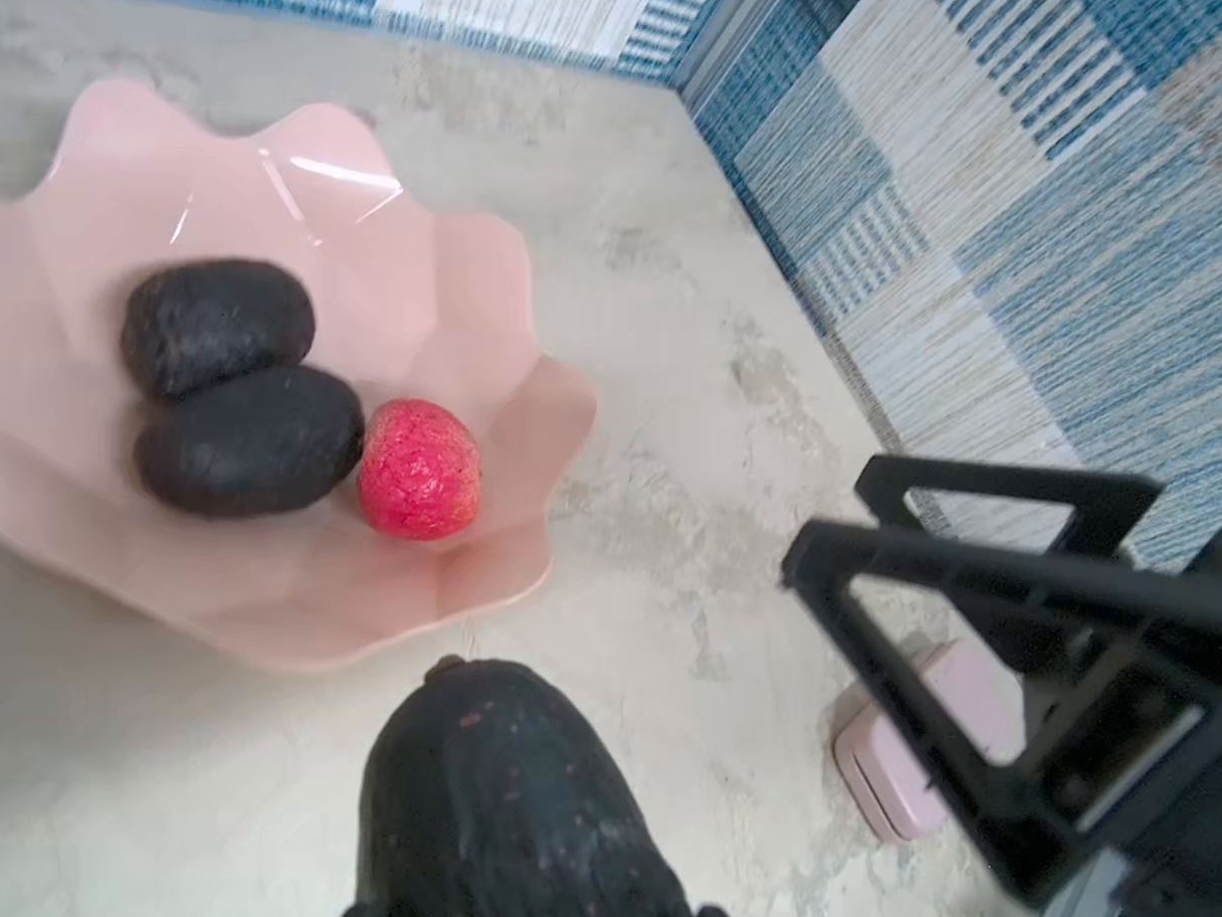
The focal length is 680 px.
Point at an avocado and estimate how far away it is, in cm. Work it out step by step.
Position in the image: (220, 318)
Edge pixels: (120, 350), (306, 293)
Apparent size = √((306 − 120)² + (350 − 293)²) = 195 px
True size ≈ 7.7 cm
Depth = focal length × true size / apparent size = 680 × 7.7 / 195 = 26.9 cm
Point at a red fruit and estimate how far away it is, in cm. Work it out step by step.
Position in the image: (421, 451)
Edge pixels: (360, 470), (480, 470)
Apparent size = 480 − 360 = 120 px
True size ≈ 4.9 cm
Depth = focal length × true size / apparent size = 680 × 4.9 / 120 = 27.8 cm
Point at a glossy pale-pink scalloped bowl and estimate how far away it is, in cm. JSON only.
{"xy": [59, 418], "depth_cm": 24.4}
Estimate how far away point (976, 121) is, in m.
0.537
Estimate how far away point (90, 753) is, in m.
0.240
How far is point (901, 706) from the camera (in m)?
0.147
